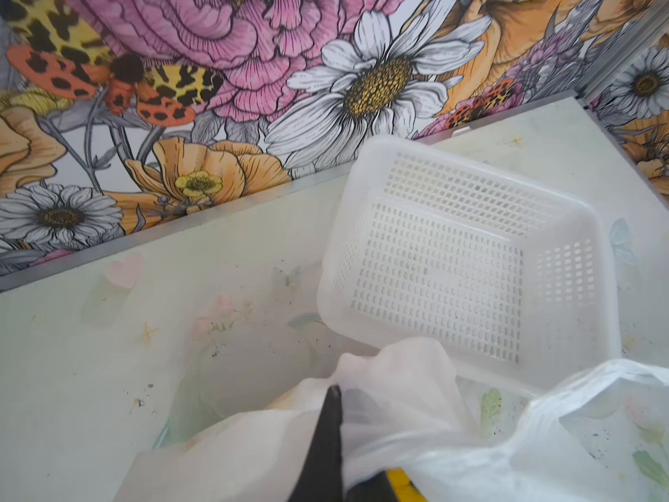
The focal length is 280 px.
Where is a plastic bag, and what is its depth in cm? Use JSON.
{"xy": [637, 431], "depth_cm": 39.6}
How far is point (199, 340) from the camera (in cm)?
38.4
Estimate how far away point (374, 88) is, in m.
0.396
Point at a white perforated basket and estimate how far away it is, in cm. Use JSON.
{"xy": [467, 257], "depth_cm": 46.0}
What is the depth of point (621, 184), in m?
0.549
